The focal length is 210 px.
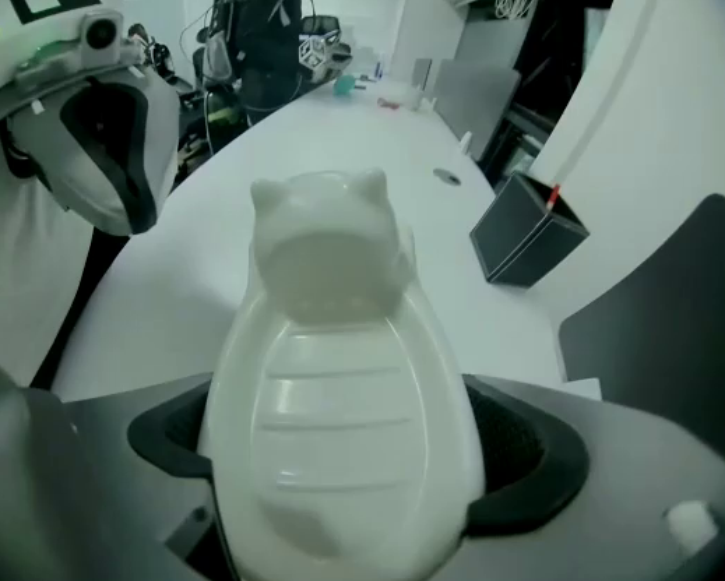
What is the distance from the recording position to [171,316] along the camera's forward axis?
0.154 meters

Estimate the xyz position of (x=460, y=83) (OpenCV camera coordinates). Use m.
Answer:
(0.340, -0.664, 0.474)

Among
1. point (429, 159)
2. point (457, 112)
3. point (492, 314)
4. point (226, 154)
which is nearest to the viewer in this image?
point (492, 314)

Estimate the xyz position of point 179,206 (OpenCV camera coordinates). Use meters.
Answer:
(-0.247, -0.110, 0.212)

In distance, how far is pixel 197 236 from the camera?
0.652 feet

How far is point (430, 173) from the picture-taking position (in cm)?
37.3

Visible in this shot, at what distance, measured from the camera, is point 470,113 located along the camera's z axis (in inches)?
17.41

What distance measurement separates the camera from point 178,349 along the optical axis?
144 millimetres

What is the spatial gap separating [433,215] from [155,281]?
36.8 cm

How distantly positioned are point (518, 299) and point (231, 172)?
18.02 inches

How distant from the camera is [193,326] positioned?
156 millimetres

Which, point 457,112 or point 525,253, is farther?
point 457,112

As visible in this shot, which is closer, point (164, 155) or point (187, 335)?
point (164, 155)

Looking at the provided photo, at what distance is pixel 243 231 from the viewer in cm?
21.6

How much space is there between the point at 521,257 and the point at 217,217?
1.208ft

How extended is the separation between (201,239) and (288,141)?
0.925 ft

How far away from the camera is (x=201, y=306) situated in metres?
0.166
